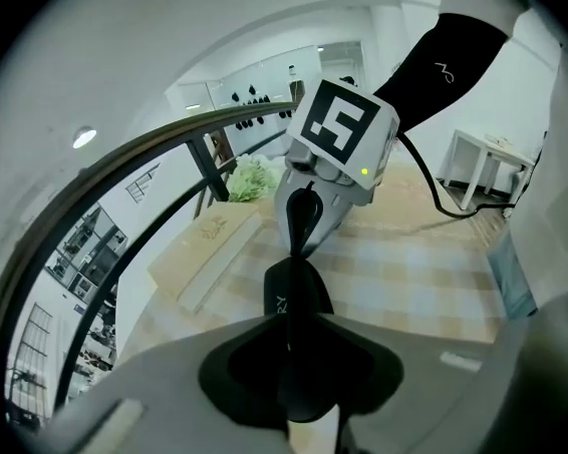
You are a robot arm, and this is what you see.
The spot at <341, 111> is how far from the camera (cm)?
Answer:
It's 9.4 cm away.
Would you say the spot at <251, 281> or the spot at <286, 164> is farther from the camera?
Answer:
The farther one is the spot at <251, 281>.
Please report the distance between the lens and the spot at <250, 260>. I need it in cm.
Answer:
25.1 cm, roughly.
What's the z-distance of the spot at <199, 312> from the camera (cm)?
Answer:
Around 19.7 cm.
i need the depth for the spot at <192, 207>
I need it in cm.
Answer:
189.5 cm from the camera.
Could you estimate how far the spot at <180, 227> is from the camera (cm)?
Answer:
The spot at <180, 227> sits about 172.6 cm away.
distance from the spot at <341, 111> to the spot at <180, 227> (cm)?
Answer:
Approximately 211.9 cm.
